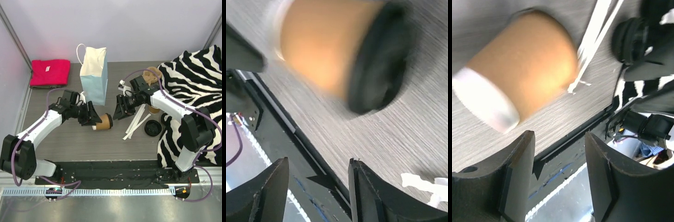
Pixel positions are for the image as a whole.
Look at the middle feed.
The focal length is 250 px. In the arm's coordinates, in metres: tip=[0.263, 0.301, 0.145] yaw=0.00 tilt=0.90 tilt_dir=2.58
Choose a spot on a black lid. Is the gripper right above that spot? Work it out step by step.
Black lid: at (376, 56)
Going straight down, the gripper lands at: (421, 113)
Offset right in the picture ≈ -0.001 m
Offset up in the picture ≈ 0.059 m
Picture right, in the arm's axes = (cos(yaw), sin(yaw)) = (cos(0.00), sin(0.00)) = (1.000, 0.000)
Picture up, in the arm's axes = (-sin(yaw), cos(yaw)) = (0.000, 1.000)
Move = offset right · picture right + offset up · picture up = -0.001 · (1.000, 0.000) + 0.059 · (0.000, 1.000) = (-0.001, 0.059) m
Target = tip + move = (0.263, 0.301) + (-0.001, 0.059) = (0.262, 0.360) m
Distance to move = √((-0.001)² + 0.059²) = 0.059 m
Lined up (within 0.02 m)? 0.059 ≥ 0.02, so no
